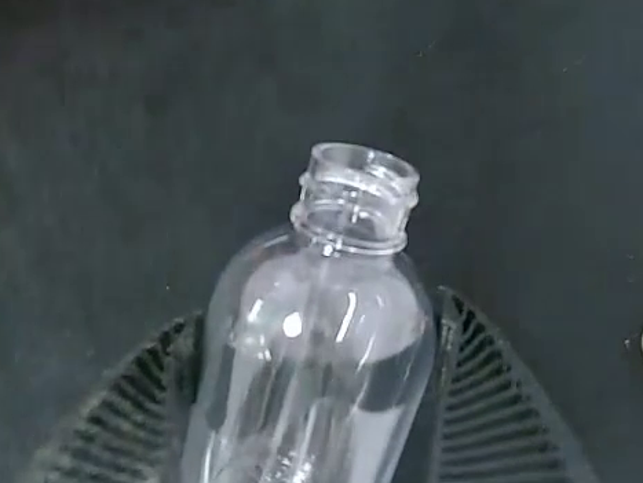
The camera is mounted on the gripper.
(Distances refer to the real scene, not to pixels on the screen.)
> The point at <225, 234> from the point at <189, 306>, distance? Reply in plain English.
Approximately 22 mm.
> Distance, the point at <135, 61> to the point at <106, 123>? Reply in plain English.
Around 19 mm, point to point.
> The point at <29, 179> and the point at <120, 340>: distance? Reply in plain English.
I get 49 mm.
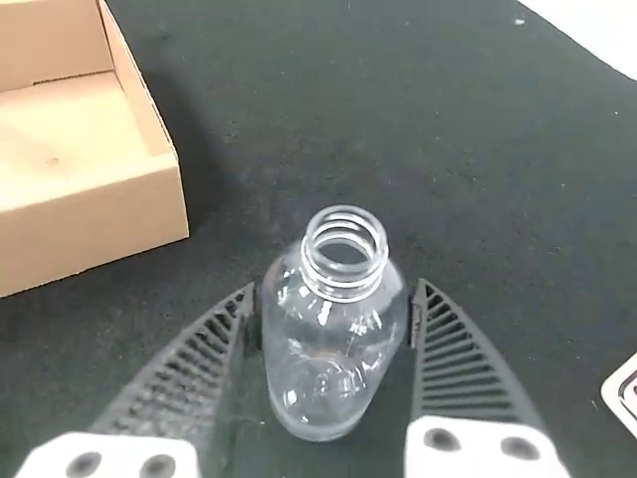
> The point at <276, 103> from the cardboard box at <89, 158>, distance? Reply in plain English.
Approximately 116 mm.
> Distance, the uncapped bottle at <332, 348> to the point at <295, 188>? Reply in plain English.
Around 140 mm, point to point.
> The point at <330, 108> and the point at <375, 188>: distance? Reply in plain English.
I get 72 mm.
